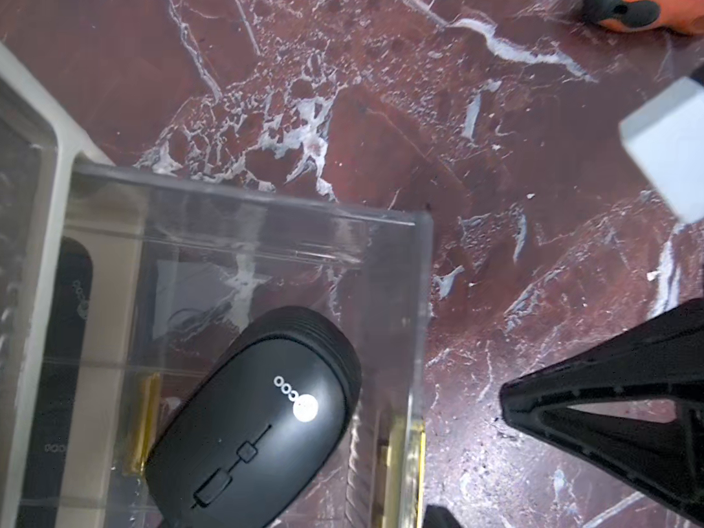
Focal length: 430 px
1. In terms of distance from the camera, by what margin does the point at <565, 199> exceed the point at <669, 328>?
163 millimetres
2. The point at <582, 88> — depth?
345 millimetres
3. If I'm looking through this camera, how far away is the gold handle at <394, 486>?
142 millimetres
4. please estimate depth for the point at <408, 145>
314 millimetres
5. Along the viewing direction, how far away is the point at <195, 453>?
162 millimetres
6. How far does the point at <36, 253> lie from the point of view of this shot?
124 millimetres
